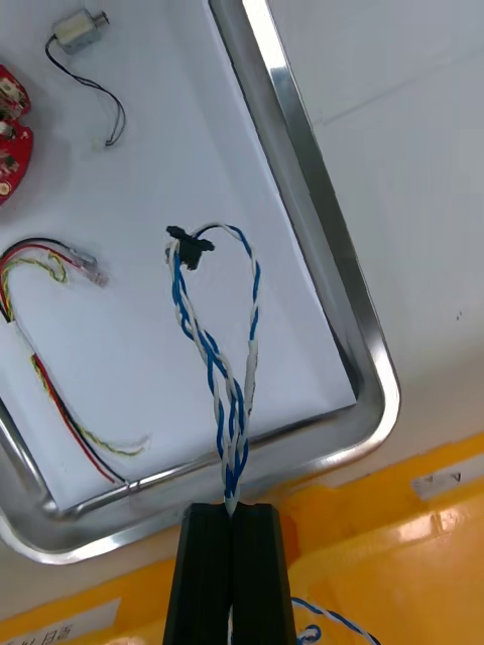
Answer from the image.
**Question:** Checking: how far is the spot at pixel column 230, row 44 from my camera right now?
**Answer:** Approx. 212mm

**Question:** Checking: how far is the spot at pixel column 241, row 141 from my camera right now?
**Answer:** Approx. 223mm

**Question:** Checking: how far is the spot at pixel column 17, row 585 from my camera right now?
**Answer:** Approx. 284mm

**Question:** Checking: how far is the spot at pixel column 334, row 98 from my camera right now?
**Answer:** Approx. 222mm

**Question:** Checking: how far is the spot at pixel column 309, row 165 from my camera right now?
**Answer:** Approx. 199mm

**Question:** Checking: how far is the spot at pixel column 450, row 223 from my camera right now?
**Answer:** Approx. 237mm

